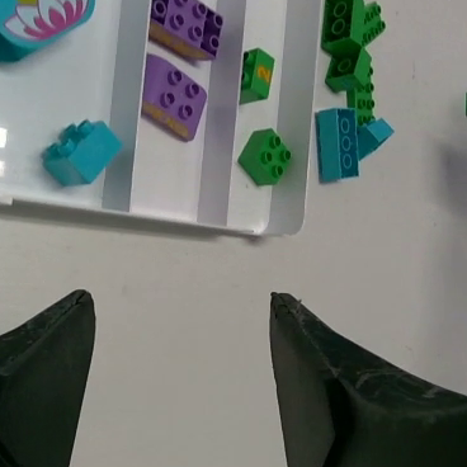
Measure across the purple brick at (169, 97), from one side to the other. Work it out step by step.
Physical size ≈ 3.6 cm
Edges: (154, 121), (184, 74)
Size in the image = √((184 - 154)² + (121 - 74)²) = 56 px
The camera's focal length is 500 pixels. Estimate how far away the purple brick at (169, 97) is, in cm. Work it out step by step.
Depth = focal length × physical size / size in the image = 500 × 3.6 / 56 = 32.1 cm
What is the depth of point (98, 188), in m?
0.31
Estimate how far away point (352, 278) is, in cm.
51.0
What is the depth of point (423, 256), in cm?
61.3
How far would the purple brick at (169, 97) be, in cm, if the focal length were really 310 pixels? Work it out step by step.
Depth = focal length × physical size / size in the image = 310 × 3.6 / 56 = 19.9 cm
